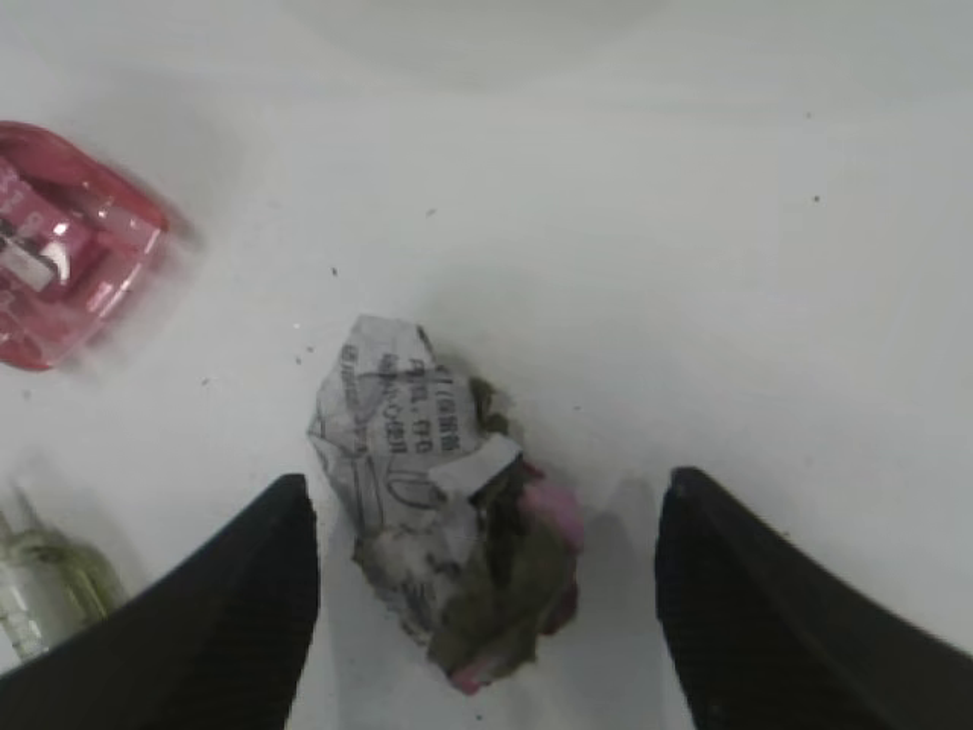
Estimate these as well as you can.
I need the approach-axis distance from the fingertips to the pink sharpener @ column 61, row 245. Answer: about 2.5 centimetres
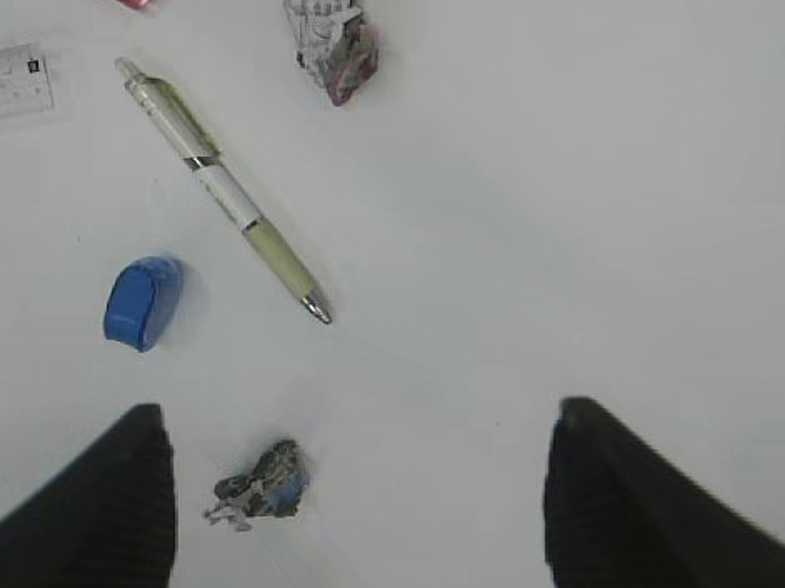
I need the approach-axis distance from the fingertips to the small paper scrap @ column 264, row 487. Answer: about 17.2 centimetres
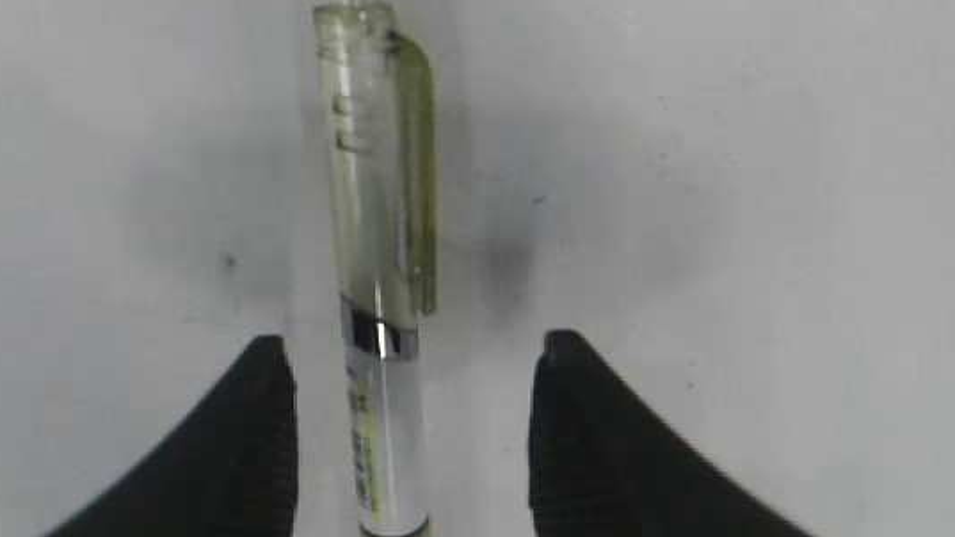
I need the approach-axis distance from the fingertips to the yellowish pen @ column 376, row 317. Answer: about 0.8 centimetres
